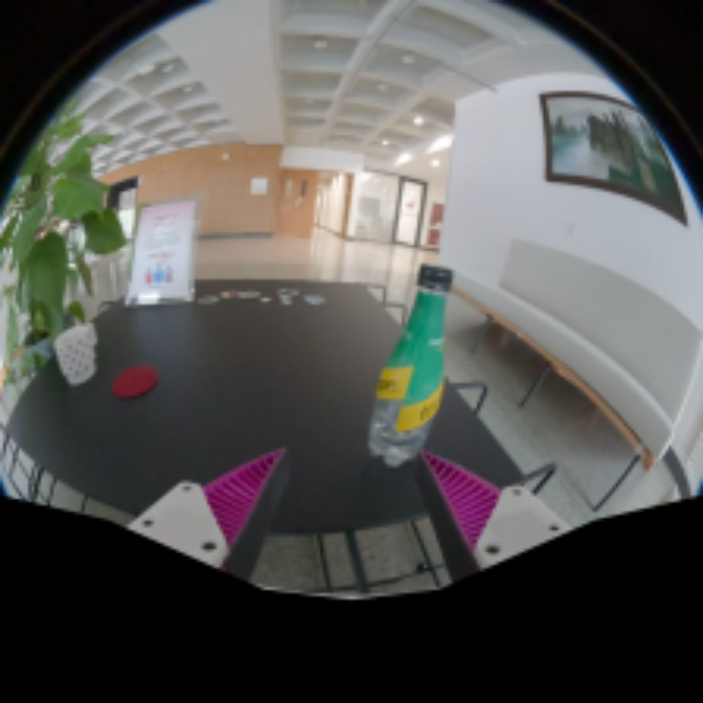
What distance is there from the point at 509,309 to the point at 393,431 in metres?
1.37

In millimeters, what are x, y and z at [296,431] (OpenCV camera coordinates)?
(-66, 97, 316)

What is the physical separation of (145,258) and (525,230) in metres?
2.74

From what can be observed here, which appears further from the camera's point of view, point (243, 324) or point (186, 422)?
point (243, 324)

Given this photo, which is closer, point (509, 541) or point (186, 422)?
point (509, 541)

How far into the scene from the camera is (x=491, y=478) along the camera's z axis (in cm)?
27.0

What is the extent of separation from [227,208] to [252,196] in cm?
73.1

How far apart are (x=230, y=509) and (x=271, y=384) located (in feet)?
1.05

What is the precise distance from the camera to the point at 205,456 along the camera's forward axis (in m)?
0.25

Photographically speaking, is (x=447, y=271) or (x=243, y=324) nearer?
(x=447, y=271)

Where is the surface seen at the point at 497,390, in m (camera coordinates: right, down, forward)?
(0.732, 0.202, 1.233)

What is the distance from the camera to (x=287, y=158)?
228.51 inches

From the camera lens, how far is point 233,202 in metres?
5.86

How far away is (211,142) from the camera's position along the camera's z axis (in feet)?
15.51

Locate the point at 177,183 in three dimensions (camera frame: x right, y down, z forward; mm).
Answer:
(-4606, -4410, 5048)

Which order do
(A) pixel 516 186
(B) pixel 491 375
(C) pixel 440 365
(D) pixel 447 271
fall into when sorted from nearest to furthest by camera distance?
(D) pixel 447 271 → (C) pixel 440 365 → (B) pixel 491 375 → (A) pixel 516 186

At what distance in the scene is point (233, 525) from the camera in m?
0.08

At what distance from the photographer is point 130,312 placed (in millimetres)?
575

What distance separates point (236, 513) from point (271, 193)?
755.6 cm

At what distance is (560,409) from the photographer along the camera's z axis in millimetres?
1114

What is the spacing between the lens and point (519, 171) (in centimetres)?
186.0

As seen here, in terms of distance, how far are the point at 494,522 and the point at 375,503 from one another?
187 millimetres

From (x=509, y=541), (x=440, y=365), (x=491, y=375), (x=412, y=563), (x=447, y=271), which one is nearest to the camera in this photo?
(x=509, y=541)
